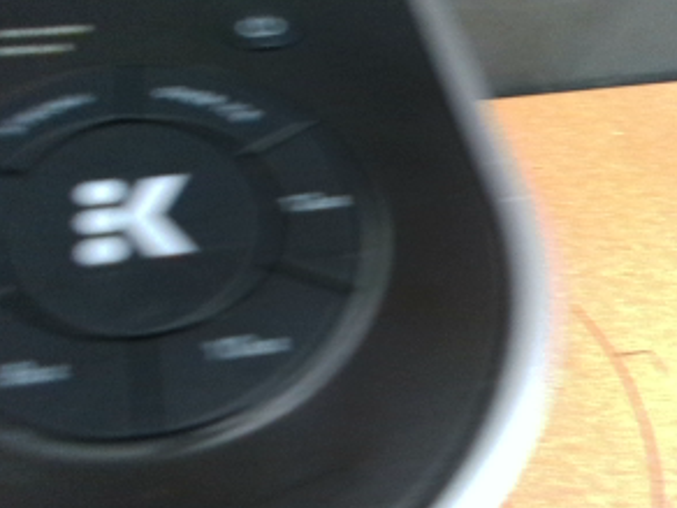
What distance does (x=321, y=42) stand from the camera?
12.9 centimetres

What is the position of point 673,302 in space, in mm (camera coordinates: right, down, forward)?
(219, 32, 460)

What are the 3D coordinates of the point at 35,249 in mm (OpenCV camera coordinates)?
(-42, -1, 100)

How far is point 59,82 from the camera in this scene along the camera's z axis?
4.70 inches

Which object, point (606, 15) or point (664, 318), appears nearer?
point (664, 318)

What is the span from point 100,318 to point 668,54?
0.611m

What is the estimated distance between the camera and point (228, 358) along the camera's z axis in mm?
93

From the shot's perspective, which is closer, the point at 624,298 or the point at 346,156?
the point at 346,156

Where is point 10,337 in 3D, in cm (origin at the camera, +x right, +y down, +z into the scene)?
(-4.1, 1.1, 9.2)

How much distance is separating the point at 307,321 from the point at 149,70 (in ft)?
0.180

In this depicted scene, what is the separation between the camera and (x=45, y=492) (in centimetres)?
8.3

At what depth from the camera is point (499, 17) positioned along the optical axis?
53.2cm

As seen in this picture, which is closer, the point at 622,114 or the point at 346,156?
the point at 346,156

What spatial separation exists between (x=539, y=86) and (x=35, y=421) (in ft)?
1.852

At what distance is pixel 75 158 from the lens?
110 millimetres

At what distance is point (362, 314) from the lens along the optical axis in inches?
3.93

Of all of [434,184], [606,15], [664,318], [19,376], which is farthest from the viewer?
[606,15]

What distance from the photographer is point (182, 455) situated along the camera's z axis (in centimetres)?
8.7

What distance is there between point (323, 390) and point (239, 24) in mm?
72

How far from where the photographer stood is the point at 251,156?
0.112 meters

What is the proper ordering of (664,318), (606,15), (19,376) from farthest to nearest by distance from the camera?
1. (606,15)
2. (664,318)
3. (19,376)

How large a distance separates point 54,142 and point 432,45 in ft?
0.222

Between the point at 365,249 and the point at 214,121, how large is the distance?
34 millimetres
